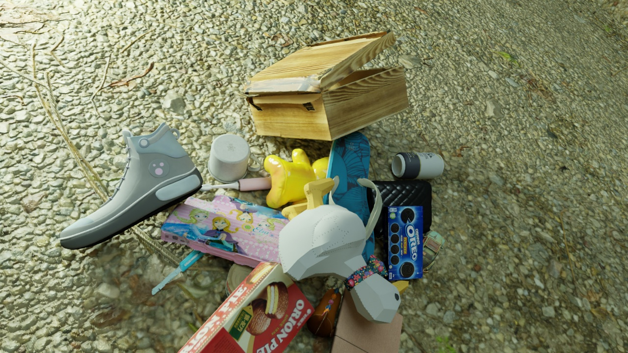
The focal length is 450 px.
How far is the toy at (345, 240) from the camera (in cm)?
77.5
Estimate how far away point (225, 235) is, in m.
0.84
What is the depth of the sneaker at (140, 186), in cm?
78.8
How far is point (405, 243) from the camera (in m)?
0.91
